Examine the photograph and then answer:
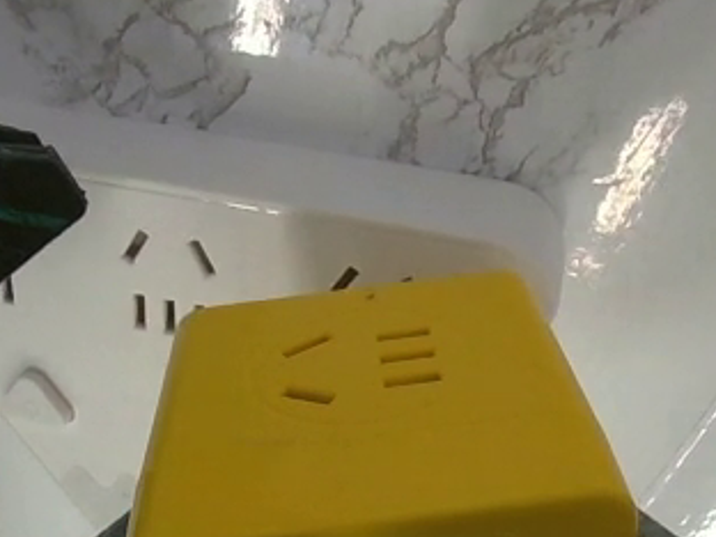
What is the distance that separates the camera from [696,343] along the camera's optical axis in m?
0.20

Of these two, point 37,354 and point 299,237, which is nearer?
point 299,237

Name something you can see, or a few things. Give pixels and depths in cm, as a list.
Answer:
- yellow cube plug adapter (366, 512): 9.7 cm

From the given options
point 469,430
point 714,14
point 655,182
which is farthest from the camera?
point 655,182

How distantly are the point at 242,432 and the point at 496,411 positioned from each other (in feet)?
0.11

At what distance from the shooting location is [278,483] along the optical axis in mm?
103

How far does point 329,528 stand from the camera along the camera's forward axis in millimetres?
96

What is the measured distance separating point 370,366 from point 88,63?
10.7cm

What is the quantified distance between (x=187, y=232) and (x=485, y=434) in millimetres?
85

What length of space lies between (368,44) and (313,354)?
0.07 m

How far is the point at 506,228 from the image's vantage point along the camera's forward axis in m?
0.17

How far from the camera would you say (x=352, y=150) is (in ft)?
0.63

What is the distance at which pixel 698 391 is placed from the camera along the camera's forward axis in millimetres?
209

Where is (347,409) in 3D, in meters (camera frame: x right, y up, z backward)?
(-0.001, -0.018, -0.115)

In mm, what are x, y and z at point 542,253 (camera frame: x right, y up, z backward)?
(34, 3, -165)

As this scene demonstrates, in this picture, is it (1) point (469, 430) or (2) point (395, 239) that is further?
(2) point (395, 239)

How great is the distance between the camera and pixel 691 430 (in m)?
0.22

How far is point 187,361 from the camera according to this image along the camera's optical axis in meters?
0.13
